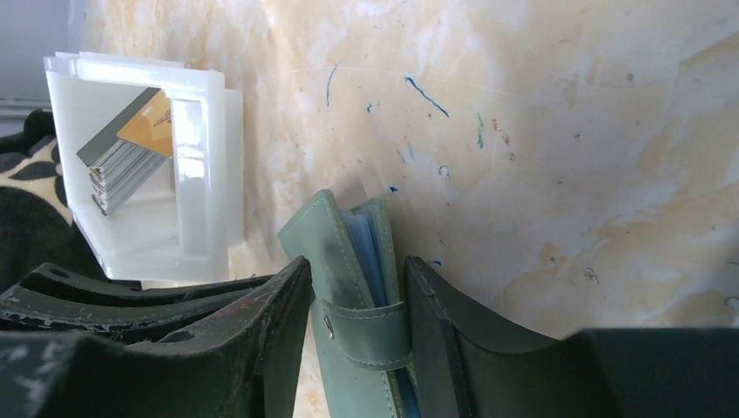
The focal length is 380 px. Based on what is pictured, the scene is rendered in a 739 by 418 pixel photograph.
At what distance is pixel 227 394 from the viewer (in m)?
0.061

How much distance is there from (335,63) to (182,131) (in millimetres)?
93

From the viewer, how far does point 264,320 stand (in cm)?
8.5

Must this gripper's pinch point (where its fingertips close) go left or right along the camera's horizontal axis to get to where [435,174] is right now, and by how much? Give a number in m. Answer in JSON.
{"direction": "right", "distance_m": 0.028}

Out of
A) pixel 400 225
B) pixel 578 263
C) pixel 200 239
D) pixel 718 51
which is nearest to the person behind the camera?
pixel 718 51

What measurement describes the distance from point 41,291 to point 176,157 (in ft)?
0.282

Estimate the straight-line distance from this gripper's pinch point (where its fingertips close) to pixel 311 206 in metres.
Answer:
0.032

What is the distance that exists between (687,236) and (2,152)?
760 mm

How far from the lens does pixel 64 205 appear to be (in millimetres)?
489

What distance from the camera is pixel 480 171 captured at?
126mm

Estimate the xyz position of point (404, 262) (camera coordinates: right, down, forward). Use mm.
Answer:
(13, 20, 145)

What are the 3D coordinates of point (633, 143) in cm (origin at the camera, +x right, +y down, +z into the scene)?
(6.7, -1.7, 9.4)

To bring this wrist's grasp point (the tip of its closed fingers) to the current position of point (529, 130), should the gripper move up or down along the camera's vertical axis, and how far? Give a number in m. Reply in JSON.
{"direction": "up", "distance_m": 0.045}

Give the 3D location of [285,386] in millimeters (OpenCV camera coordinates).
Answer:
(-23, 48, 104)

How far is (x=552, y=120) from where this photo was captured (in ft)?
0.351

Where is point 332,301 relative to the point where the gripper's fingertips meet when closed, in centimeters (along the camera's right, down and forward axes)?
(-1.2, 1.7, 0.7)

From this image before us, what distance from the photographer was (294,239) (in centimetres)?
18.1

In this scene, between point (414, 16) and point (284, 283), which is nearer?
point (284, 283)

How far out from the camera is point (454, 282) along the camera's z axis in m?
0.140

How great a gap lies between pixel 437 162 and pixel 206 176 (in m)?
0.134

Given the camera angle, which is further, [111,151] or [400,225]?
[111,151]

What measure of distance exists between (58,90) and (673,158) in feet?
1.166

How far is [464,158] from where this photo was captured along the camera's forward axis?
0.129 metres

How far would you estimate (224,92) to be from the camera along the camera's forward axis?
0.657 ft

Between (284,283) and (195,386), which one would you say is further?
(284,283)

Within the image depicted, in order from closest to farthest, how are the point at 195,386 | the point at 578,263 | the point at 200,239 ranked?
the point at 195,386
the point at 578,263
the point at 200,239

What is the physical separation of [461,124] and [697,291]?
78 mm
